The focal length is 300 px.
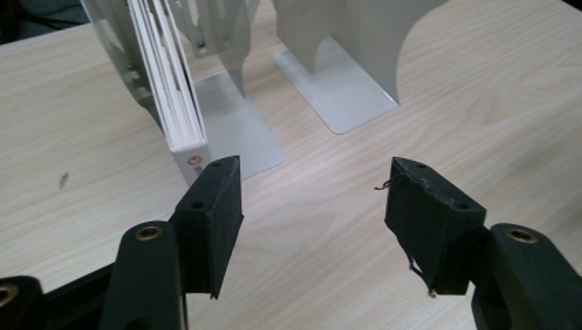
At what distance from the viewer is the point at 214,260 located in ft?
0.242

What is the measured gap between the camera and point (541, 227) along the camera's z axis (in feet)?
0.841

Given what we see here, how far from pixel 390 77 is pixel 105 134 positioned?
293mm

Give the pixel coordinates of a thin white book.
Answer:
(169, 83)

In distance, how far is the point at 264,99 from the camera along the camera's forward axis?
0.317m

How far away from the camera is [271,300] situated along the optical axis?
0.217m

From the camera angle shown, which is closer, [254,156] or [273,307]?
[273,307]

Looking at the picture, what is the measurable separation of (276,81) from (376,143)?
0.129m

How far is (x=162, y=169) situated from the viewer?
0.269 m

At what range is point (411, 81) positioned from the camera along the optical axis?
342 millimetres

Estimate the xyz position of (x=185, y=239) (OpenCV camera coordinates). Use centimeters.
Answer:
(-2.6, 1.8, 7.2)

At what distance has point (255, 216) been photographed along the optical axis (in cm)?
25.0

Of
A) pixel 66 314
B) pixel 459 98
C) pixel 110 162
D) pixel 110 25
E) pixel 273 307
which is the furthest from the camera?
pixel 459 98

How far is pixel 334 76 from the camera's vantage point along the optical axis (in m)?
0.339

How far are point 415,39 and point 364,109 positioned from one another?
149 mm

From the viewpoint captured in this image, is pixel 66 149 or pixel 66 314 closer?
pixel 66 314

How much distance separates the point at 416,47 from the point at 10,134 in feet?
1.479

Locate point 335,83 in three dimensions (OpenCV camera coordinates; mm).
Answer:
(50, -92, 333)
